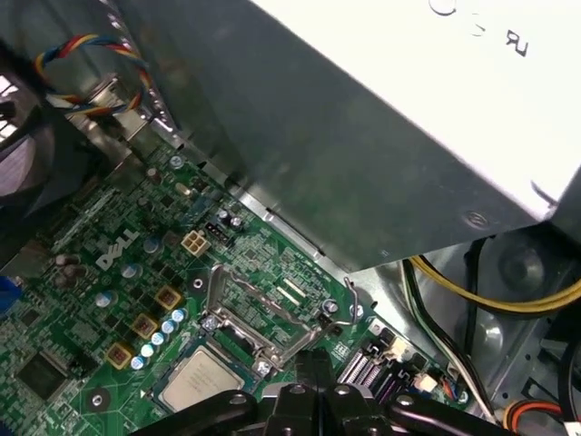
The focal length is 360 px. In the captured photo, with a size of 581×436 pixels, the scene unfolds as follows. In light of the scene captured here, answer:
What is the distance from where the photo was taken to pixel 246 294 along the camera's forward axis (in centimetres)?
19.8

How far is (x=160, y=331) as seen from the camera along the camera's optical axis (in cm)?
18.7

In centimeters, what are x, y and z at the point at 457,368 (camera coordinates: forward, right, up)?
(19.3, 9.1, -7.9)

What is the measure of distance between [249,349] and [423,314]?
3.81 inches

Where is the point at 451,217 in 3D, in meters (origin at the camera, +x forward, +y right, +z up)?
(0.086, 0.039, 0.001)

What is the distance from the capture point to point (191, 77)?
0.129 m

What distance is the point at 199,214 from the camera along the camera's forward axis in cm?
20.5

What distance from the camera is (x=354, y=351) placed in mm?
194

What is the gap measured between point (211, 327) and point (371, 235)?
4.13 inches

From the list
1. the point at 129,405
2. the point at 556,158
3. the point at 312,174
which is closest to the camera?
the point at 556,158

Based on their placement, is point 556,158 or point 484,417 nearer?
point 556,158

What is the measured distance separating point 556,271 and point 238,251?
0.199 m

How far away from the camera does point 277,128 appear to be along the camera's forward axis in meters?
0.114

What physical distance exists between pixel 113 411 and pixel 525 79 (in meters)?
0.215

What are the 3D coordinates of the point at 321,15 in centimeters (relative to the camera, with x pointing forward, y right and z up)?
(7.1, 0.6, 4.1)

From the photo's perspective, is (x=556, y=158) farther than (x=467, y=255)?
No

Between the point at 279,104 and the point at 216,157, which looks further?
the point at 216,157

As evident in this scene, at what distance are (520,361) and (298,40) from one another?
22.4cm

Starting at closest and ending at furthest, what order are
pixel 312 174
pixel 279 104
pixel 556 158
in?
pixel 556 158, pixel 279 104, pixel 312 174

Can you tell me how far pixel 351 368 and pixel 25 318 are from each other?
173 millimetres

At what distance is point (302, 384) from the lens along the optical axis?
110 mm

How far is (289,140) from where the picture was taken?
0.377 feet

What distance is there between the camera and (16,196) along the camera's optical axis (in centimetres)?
13.7
